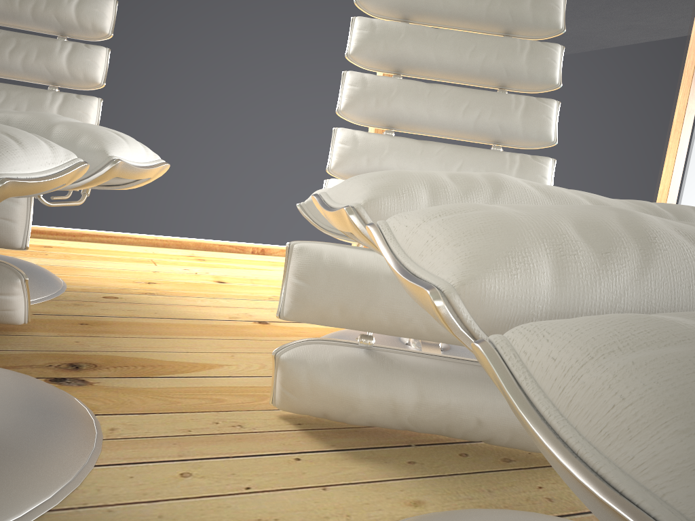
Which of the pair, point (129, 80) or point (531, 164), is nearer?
point (531, 164)

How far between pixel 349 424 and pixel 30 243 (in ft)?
5.36

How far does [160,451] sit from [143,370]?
31cm

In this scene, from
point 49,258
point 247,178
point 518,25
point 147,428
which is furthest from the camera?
point 247,178

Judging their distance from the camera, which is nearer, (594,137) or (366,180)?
(366,180)

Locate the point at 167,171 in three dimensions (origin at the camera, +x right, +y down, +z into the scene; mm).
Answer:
(-713, -283, 2388)

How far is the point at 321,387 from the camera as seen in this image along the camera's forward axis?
93 centimetres

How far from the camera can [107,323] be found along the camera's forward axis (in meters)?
1.36

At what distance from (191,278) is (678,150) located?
2.87 metres

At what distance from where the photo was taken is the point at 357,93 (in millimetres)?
1513

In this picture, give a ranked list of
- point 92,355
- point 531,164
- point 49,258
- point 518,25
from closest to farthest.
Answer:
point 92,355 → point 531,164 → point 518,25 → point 49,258

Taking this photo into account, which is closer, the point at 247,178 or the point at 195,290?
the point at 195,290

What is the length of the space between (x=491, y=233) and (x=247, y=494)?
584 mm

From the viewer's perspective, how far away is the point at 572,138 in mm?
3130

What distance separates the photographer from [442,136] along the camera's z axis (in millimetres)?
1568

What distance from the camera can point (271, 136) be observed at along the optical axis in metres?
2.52

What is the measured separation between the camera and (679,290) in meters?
0.33

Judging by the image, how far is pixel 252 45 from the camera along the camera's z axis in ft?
7.97

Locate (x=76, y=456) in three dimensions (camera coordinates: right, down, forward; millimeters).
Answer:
(-344, 271, 763)

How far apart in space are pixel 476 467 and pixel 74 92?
198cm

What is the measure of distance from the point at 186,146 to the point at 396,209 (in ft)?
6.87

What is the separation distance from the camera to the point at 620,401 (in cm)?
19

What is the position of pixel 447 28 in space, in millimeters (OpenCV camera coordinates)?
(273, -586, 1643)
